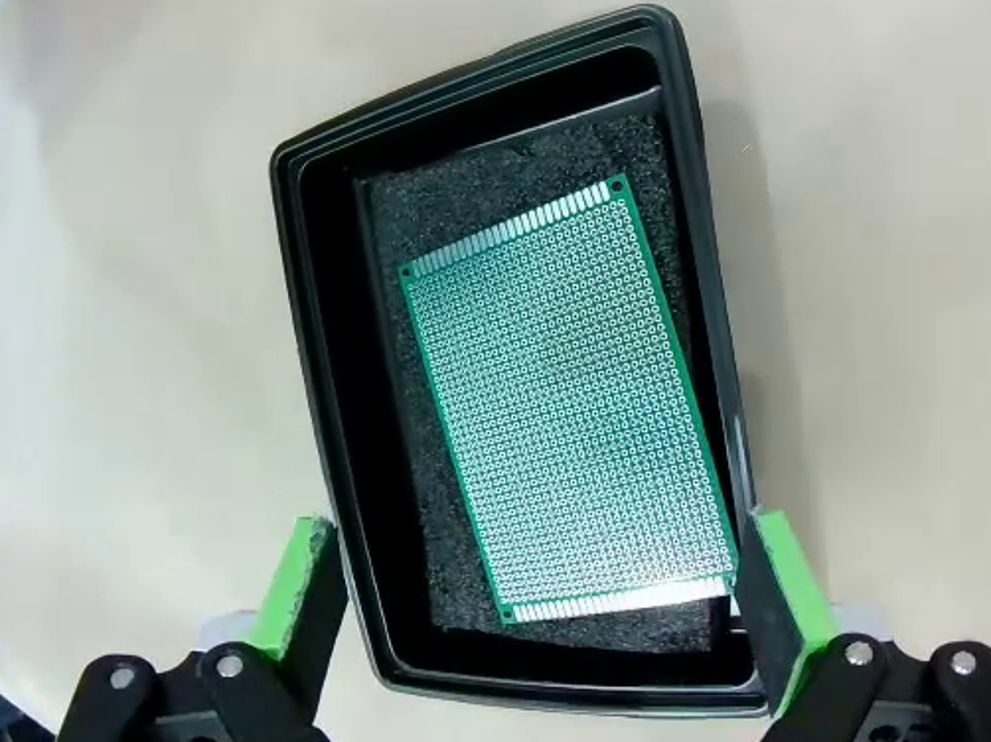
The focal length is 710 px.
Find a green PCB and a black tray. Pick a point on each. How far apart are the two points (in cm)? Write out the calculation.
Green PCB: pixel (541, 318), depth ≈ 20.7 cm
Black tray: pixel (620, 62), depth ≈ 17.6 cm
Difference across the image ≈ 7.0 cm
Depth difference = 20.7 - 17.6 = 3.1 cm
Total distance = √(difference across the image² + depth difference²) = √(7.0² + 3.1²) = 7.7 cm
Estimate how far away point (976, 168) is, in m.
0.16
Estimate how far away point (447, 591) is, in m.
0.24
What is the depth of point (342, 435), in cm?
22.5
